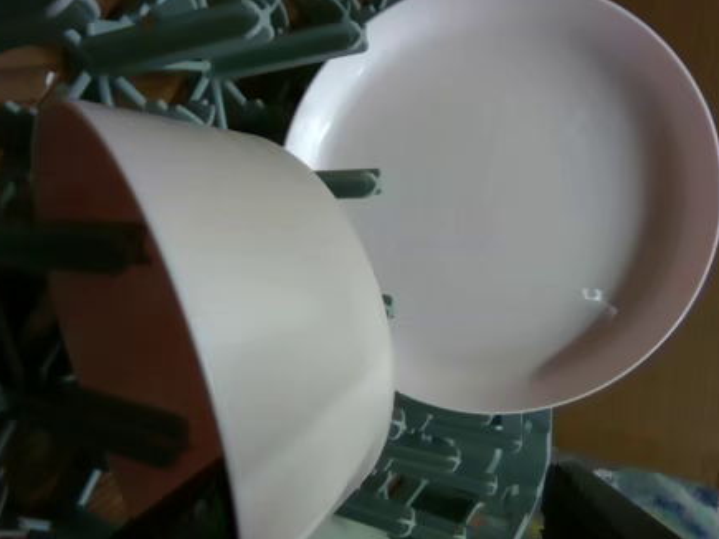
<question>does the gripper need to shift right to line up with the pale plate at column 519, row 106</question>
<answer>yep</answer>
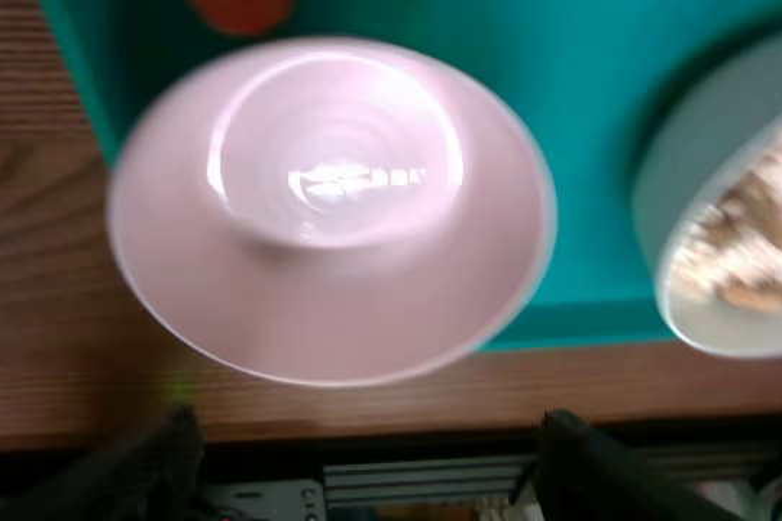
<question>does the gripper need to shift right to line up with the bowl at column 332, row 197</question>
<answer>nope</answer>
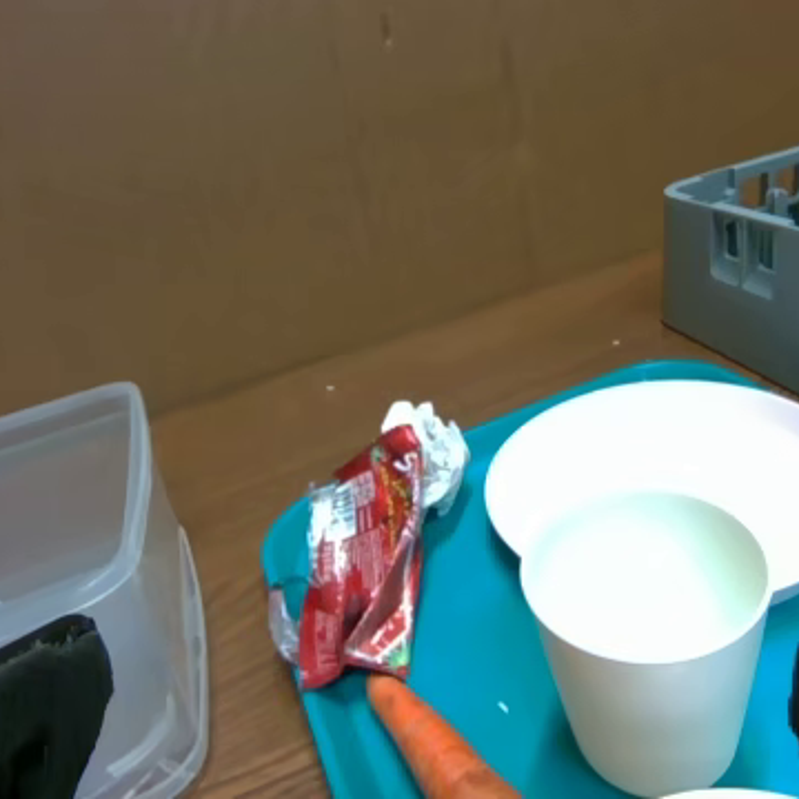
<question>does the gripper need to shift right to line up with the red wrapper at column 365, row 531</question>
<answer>nope</answer>
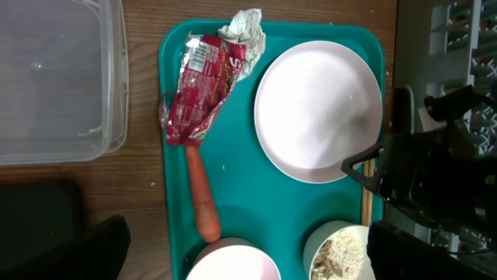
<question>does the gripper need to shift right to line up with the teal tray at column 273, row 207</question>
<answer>yep</answer>
